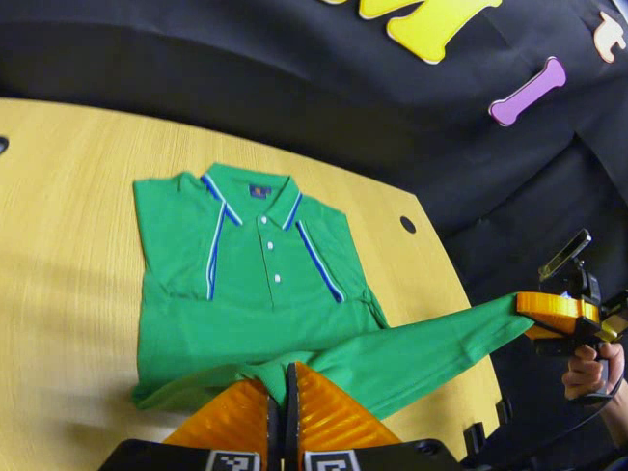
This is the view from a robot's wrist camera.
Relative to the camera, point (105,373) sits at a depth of 203 mm.
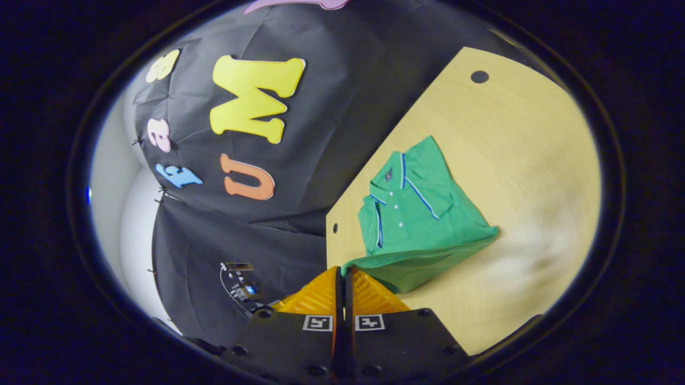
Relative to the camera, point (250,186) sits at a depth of 767 mm.
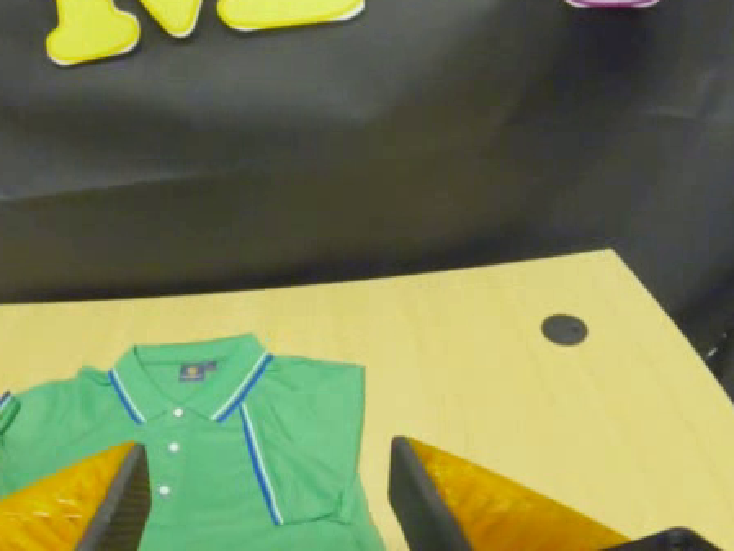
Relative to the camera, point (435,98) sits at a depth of 559 mm.
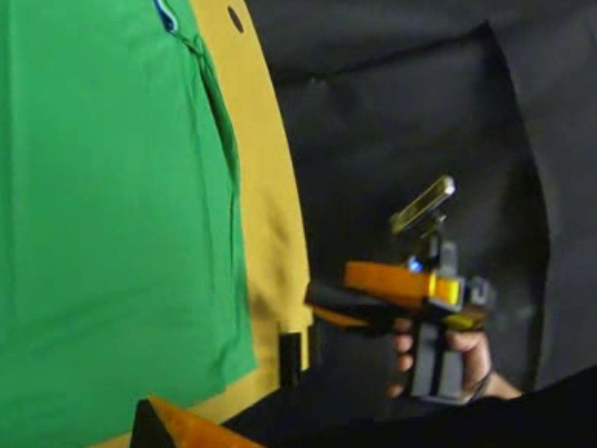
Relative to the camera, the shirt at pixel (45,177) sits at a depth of 200 mm.
